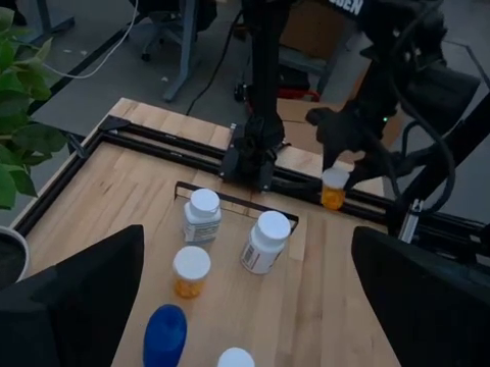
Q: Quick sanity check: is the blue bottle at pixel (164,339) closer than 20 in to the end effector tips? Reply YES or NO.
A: YES.
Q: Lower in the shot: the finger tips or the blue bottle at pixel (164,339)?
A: The blue bottle at pixel (164,339).
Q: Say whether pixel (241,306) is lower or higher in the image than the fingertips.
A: Lower.
